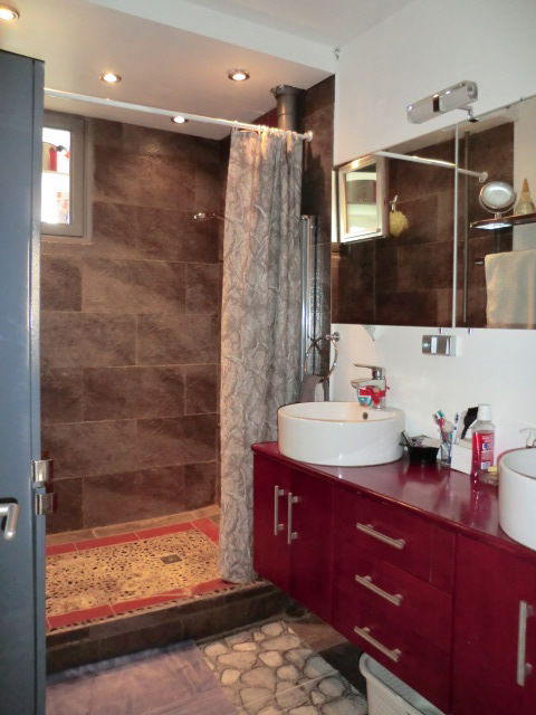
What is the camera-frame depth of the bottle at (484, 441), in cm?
162.6
